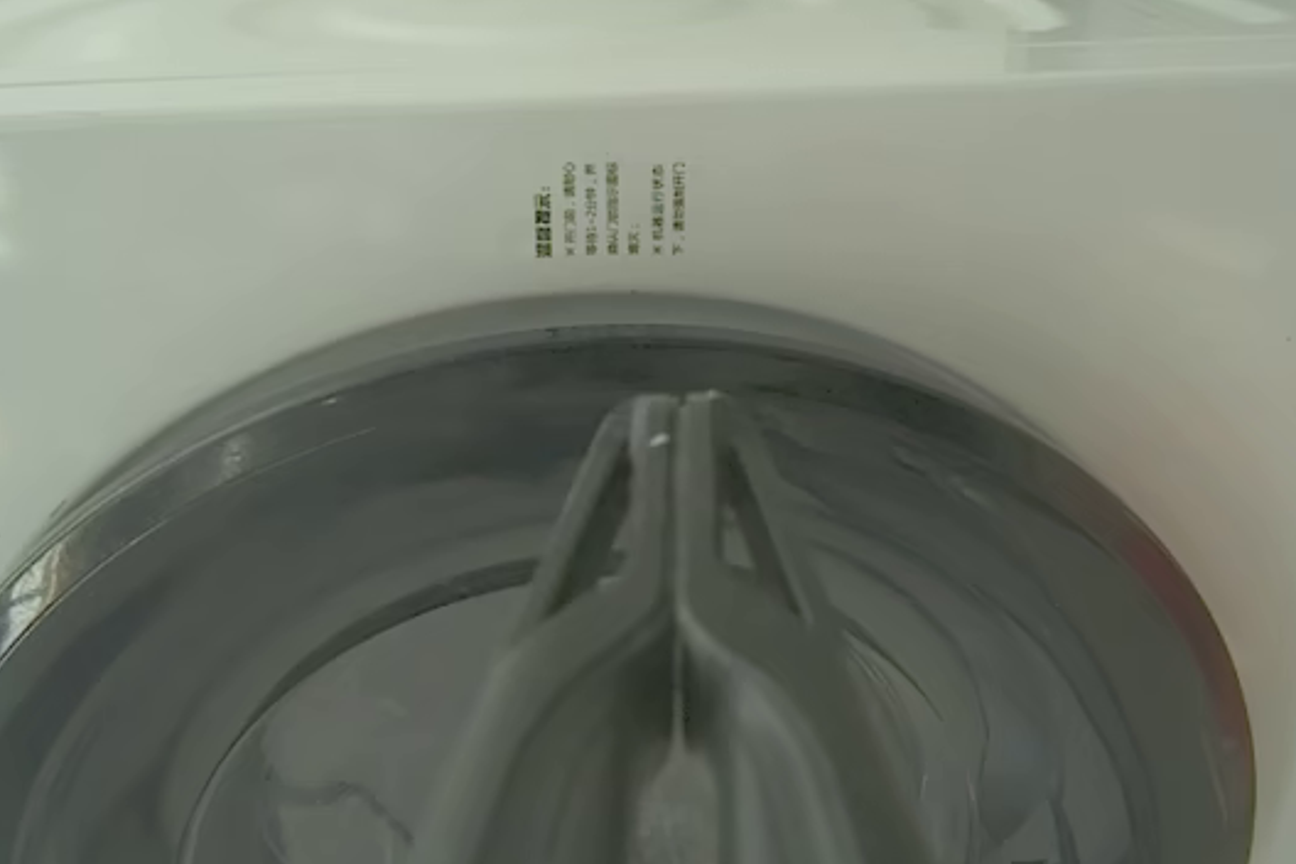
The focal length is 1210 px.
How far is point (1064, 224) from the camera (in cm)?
40.5
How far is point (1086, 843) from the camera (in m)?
0.473
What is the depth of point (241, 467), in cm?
36.9
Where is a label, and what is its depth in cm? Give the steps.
Location: (614, 202)
Opposite edges: (531, 207), (688, 207)
Apparent span = 688 - 531 = 157 px
Physical span ~ 4.9 cm
Distance = focal length * physical span / apparent span = 1210 * 4.9 / 157 = 37.8 cm
